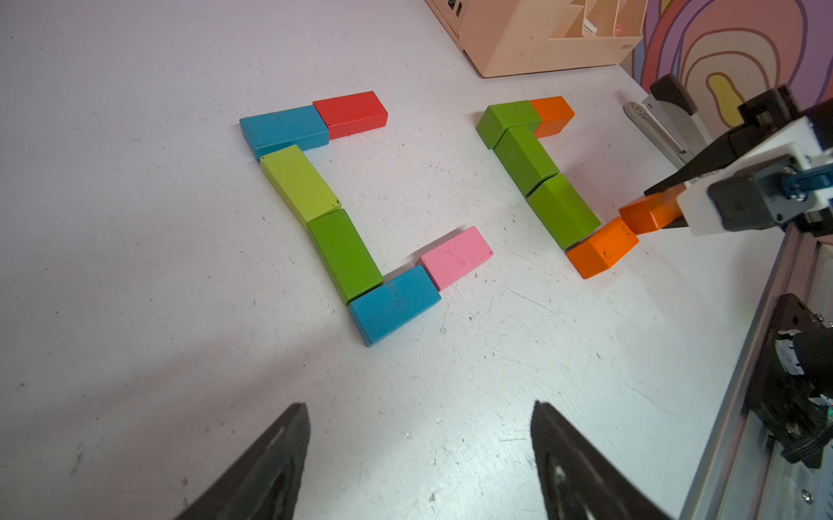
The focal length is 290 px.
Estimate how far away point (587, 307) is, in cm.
26.8
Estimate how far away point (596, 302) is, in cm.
27.4
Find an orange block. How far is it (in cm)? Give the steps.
Pixel: (597, 253)
Endpoints: (576, 268), (631, 230)
Size in pixels = sqrt((631 - 576)^2 + (268 - 230)^2) = 67 px
True size: about 6.4 cm
Distance = focal length * true size / size in pixels = 290 * 6.4 / 67 = 27.7 cm
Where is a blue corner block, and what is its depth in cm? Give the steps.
Pixel: (395, 302)
Endpoints: (356, 326), (432, 282)
Size in pixels = sqrt((432 - 356)^2 + (326 - 282)^2) = 88 px
True size: about 6.0 cm
Distance = focal length * true size / size in pixels = 290 * 6.0 / 88 = 19.8 cm
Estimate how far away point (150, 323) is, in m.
0.166
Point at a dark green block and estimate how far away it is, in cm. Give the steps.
Pixel: (351, 266)
Endpoints: (325, 214), (364, 292)
Size in pixels = sqrt((364 - 325)^2 + (292 - 214)^2) = 87 px
True size: about 6.1 cm
Distance = focal length * true size / size in pixels = 290 * 6.1 / 87 = 20.3 cm
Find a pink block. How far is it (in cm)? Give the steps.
Pixel: (461, 255)
Endpoints: (444, 242), (465, 274)
Size in pixels = sqrt((465 - 444)^2 + (274 - 242)^2) = 38 px
True size: about 2.8 cm
Distance = focal length * true size / size in pixels = 290 * 2.8 / 38 = 21.4 cm
